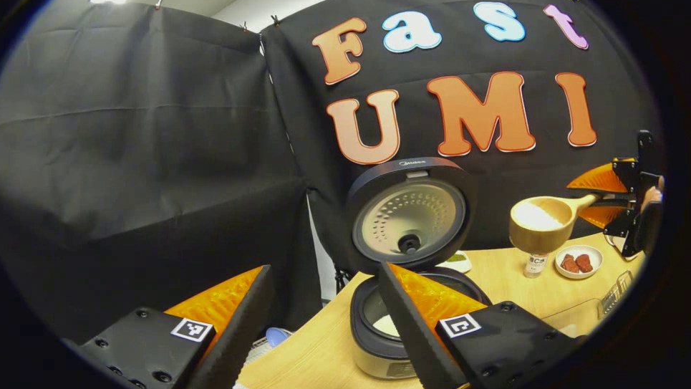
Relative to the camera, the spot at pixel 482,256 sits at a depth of 663mm.
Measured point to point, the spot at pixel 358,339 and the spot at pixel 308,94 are 1073mm apart.
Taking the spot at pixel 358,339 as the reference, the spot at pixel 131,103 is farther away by 135mm.
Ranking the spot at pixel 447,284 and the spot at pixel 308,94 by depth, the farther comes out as the spot at pixel 308,94.
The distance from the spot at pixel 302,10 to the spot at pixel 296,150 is 919mm.
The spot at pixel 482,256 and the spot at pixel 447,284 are 407mm apart.
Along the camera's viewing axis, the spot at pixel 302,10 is 842mm out.
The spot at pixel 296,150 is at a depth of 1082mm.
